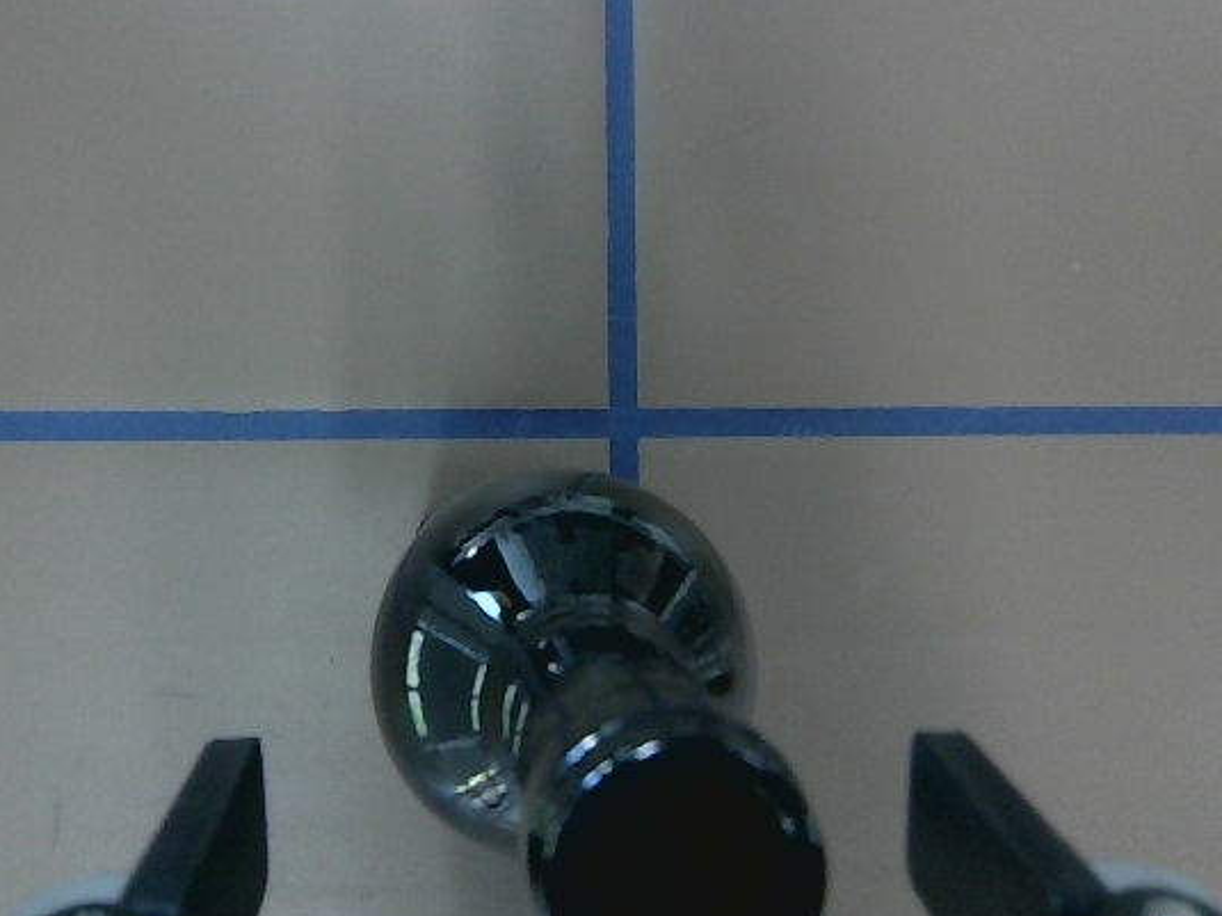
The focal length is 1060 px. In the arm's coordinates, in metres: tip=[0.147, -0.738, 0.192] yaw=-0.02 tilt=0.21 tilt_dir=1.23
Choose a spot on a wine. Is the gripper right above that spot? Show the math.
Wine: pixel (549, 649)
Going straight down, the gripper lands at: (579, 759)
Offset right in the image: about -0.005 m
Offset up in the image: about 0.018 m
Image right, in the arm's axes = (cos(yaw), sin(yaw)) = (cos(-0.02), sin(-0.02)) = (1.000, -0.020)
Image up, in the arm's axes = (-sin(yaw), cos(yaw)) = (0.020, 1.000)
Move = offset right * image right + offset up * image up = -0.005 * (1.000, -0.020) + 0.018 * (0.020, 1.000) = (-0.005, 0.018) m
Target = tip + move = (0.147, -0.738) + (-0.005, 0.018) = (0.142, -0.720) m
Distance to move = sqrt((-0.005)^2 + 0.018^2) = 0.019 m
Lined up (within 0.02 m)? 0.019 < 0.02, so yes
